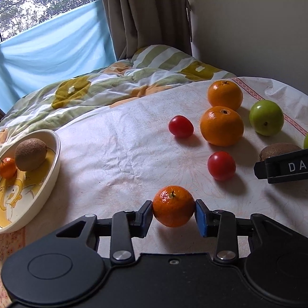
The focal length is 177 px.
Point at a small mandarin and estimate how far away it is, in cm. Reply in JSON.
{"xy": [173, 205], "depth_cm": 13.3}
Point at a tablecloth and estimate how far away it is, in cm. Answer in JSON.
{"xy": [120, 151], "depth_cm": 23.9}
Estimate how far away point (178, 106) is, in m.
0.306
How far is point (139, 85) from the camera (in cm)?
74.9
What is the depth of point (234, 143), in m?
0.222
